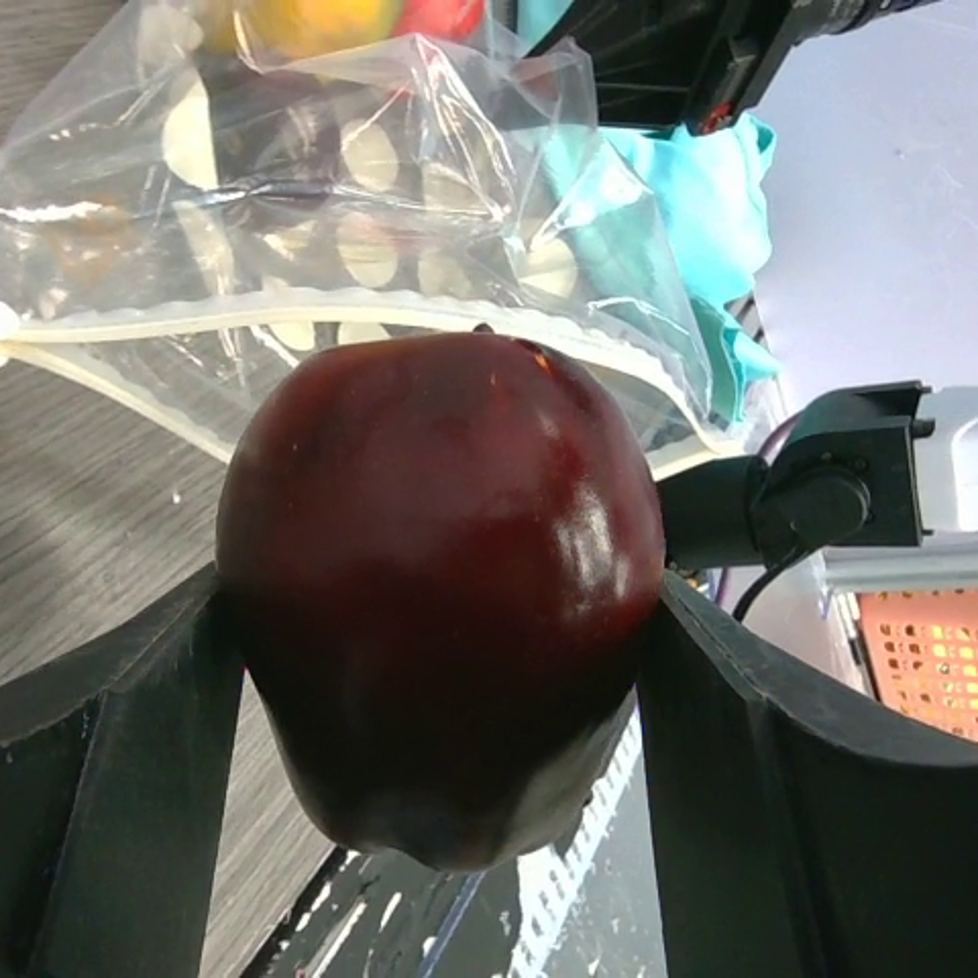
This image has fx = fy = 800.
will need to grip the dark purple-red fake fruit at (439, 549), how wide is it
a) 361 mm
b) 203 mm
c) 115 mm
d) 65 mm
Answer: d
Report the depth value at the dark purple-red fake fruit at (439, 549).
a) 106 mm
b) 182 mm
Answer: a
